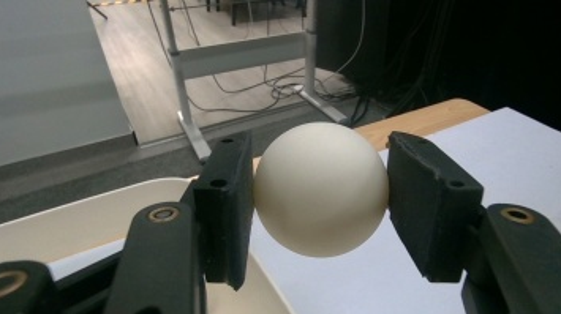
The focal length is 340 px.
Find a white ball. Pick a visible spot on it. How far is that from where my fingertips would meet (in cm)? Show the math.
Where the fingertips would meet: pixel (313, 174), depth: about 10.8 cm
White ball: pixel (320, 177), depth: about 10.5 cm
Ahead = object depth - fingertip depth = 10.5 - 10.8 = -0.3 cm
Right of the fingertips: about 0.2 cm
Down from the fingertips: about 0.1 cm
Total distance = sqrt(ahead^2 + right^2 + down^2) = sqrt((-0.3)^2 + 0.2^2 + 0.1^2) = 0.4 cm
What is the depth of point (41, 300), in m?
0.058
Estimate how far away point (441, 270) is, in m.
0.088
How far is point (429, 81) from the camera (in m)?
1.645
